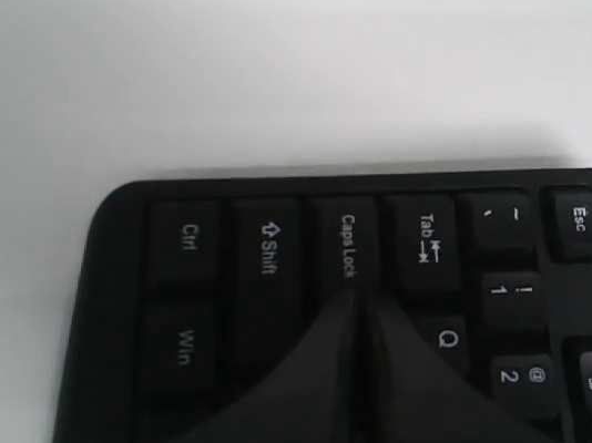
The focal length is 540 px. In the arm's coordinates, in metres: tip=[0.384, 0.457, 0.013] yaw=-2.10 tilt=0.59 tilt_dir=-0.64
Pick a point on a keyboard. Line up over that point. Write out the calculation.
Keyboard: at (518, 270)
Going straight down, the gripper lands at: (351, 354)
Offset right in the image ≈ 0.038 m
Offset up in the image ≈ 0.020 m
Image right, in the arm's axes = (cos(yaw), sin(yaw)) = (cos(-2.10), sin(-2.10)) = (-0.505, -0.863)
Image up, in the arm's axes = (-sin(yaw), cos(yaw)) = (0.863, -0.505)
Move = offset right × image right + offset up × image up = 0.038 × (-0.505, -0.863) + 0.020 × (0.863, -0.505) = (-0.002, -0.043) m
Target = tip + move = (0.384, 0.457) + (-0.002, -0.043) = (0.382, 0.414) m
Distance to move = √((-0.002)² + (-0.043)²) = 0.043 m
Already lined up (within 0.02 m)? 0.043 ≥ 0.02, so no
